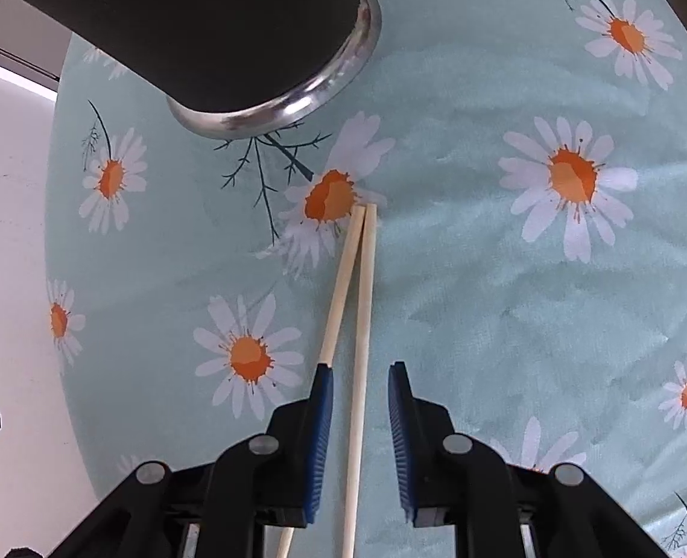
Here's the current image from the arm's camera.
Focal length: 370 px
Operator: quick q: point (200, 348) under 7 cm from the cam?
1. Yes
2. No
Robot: 2.
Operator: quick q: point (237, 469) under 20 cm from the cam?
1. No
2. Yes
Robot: 2.
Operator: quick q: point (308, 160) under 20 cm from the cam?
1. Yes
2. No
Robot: 1.
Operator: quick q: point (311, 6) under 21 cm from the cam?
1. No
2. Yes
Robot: 2.
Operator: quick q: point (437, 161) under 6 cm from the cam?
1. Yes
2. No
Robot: 2.
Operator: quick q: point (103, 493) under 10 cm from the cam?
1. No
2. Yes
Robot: 1.
